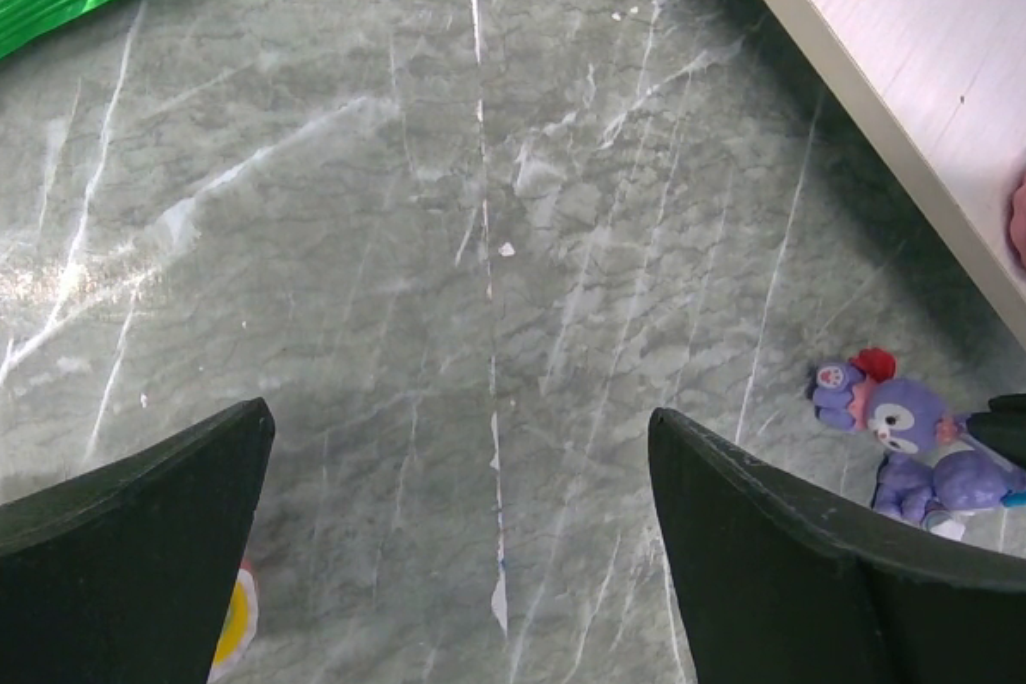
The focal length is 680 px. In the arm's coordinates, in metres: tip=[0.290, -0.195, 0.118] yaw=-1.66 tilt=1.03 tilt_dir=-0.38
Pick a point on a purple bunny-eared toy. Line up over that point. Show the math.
Purple bunny-eared toy: pixel (937, 476)
Where the gripper would land: (343, 410)
Offset right in the picture ≈ 0.284 m
Offset up in the picture ≈ -0.032 m
Picture right, in the arm's axes = (cos(yaw), sin(yaw)) = (cos(-1.66), sin(-1.66)) = (-0.089, -0.996)
Picture up, in the arm's axes = (-sin(yaw), cos(yaw)) = (0.996, -0.089)
Move = offset right * picture right + offset up * picture up = 0.284 * (-0.089, -0.996) + (-0.032) * (0.996, -0.089) = (-0.057, -0.280) m
Target = tip + move = (0.290, -0.195) + (-0.057, -0.280) = (0.233, -0.475) m
Distance to move = sqrt((-0.057)^2 + (-0.280)^2) = 0.286 m
Lined up to begin with (within 0.02 m)? 0.286 >= 0.02, so no
